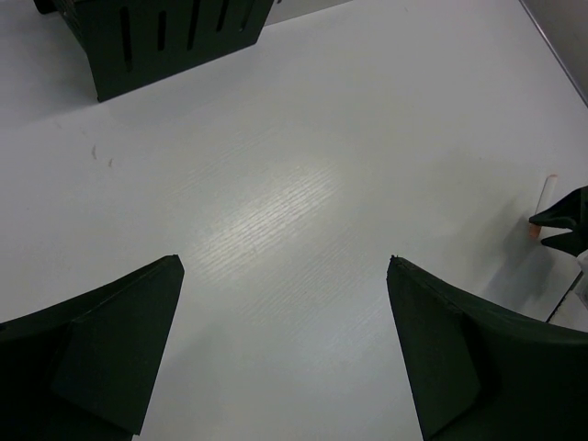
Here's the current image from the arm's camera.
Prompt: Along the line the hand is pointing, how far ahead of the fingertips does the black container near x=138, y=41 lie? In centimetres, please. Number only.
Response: 22.3

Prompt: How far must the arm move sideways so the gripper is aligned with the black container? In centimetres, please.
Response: left 12.3

